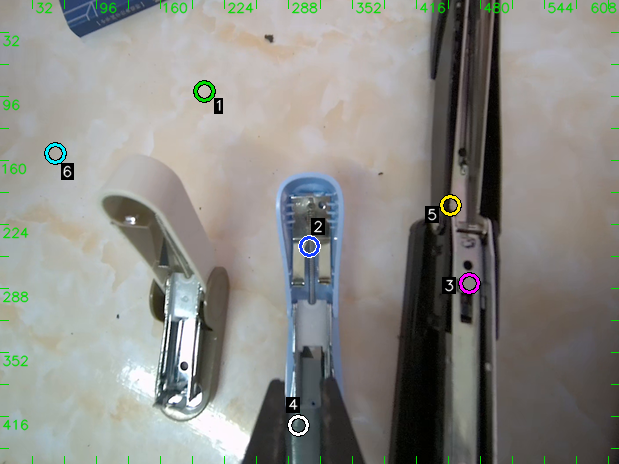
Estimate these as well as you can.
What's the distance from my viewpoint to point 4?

Roughly 101 mm.

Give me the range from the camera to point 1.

Roughly 171 mm.

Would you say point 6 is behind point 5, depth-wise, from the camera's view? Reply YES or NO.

YES.

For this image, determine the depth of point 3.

Roughly 117 mm.

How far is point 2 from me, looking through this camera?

Roughly 127 mm.

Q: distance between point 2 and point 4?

Roughly 62 mm.

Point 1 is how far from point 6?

Roughly 96 mm.

